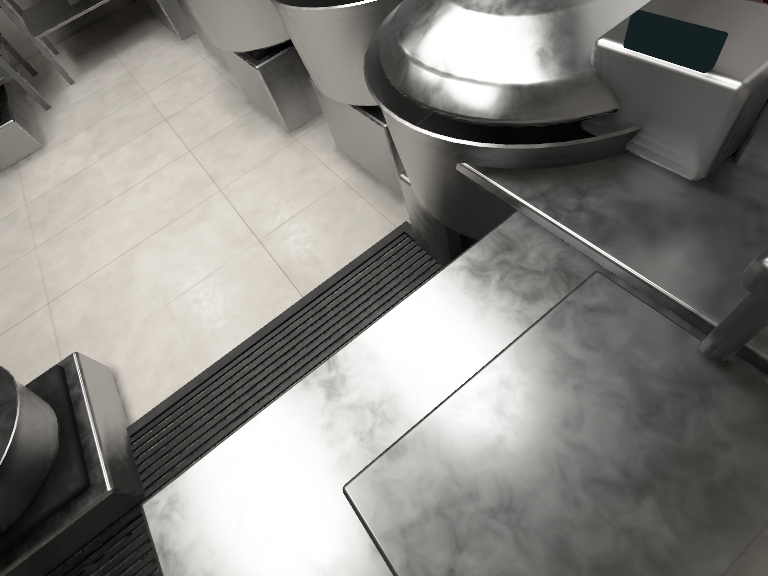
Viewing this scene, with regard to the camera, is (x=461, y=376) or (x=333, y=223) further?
(x=333, y=223)

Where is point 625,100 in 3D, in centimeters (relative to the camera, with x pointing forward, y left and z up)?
(85.8, -49.6, 38.5)

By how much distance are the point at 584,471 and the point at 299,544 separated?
1.558ft

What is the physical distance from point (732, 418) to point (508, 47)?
818 millimetres

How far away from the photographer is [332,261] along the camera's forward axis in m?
2.159

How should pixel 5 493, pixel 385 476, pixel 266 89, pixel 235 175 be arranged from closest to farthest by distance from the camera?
1. pixel 385 476
2. pixel 5 493
3. pixel 266 89
4. pixel 235 175

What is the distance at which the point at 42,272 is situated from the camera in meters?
2.661

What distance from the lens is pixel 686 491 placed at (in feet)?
1.864

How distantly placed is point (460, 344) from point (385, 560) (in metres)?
0.391

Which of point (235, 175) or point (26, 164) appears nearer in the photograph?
point (235, 175)

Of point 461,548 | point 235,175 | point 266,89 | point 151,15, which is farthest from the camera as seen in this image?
point 151,15

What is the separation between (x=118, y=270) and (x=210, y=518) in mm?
2220

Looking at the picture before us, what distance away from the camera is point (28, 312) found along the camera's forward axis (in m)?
2.487

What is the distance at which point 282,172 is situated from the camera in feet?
8.683

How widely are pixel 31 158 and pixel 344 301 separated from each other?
3366 millimetres

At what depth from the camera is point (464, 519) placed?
610 millimetres

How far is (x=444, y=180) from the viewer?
3.796ft

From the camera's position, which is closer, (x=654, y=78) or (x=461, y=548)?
(x=461, y=548)

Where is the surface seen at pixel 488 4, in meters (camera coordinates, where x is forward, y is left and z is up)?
(0.960, -0.240, 0.650)

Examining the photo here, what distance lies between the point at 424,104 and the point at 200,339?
63.96 inches

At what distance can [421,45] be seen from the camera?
1046 mm

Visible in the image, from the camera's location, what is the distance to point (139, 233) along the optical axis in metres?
2.647

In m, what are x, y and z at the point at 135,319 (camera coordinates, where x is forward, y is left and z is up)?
(2.258, 1.341, -0.170)
